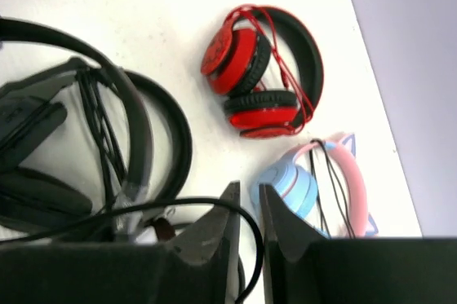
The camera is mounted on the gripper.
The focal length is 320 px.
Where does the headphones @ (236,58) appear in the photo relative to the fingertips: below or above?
The headphones @ (236,58) appears above the fingertips in the photo.
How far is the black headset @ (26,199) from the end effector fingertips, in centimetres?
Something like 20.1 cm.
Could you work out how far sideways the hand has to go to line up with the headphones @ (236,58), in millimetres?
Should be 12 mm left.
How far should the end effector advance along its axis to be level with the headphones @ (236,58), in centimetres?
About 21.0 cm.
